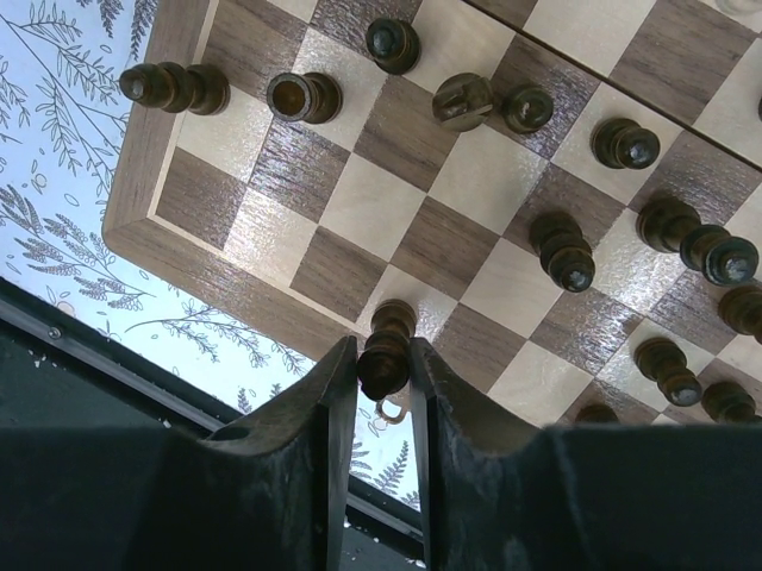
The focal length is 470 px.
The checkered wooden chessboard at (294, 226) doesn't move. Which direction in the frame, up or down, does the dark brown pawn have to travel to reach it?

Up.

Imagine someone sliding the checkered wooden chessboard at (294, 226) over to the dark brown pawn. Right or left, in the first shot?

Right.

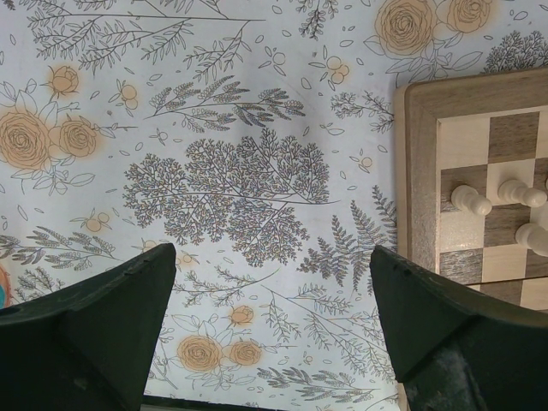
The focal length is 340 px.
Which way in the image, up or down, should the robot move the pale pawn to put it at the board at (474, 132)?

Up.

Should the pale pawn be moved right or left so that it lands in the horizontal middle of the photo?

Left.

